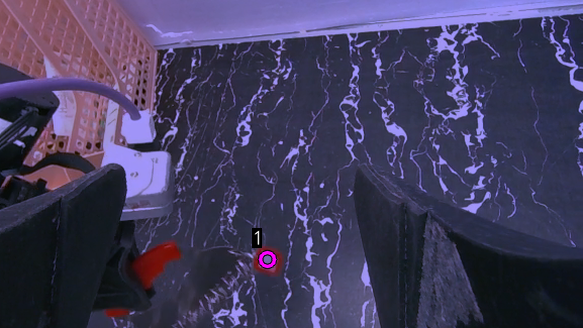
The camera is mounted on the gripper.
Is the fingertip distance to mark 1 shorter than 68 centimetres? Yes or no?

yes

